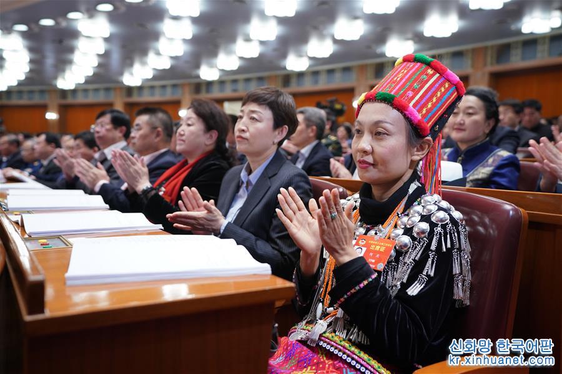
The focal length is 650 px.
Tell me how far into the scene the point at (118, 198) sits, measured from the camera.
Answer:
roughly 2.44 metres
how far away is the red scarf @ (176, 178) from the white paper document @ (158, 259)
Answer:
roughly 1.32 metres
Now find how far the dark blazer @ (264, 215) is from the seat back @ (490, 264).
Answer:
roughly 0.69 metres
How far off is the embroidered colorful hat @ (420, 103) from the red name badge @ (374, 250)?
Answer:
roughly 0.34 metres
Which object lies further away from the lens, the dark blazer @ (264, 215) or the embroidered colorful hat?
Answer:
the dark blazer
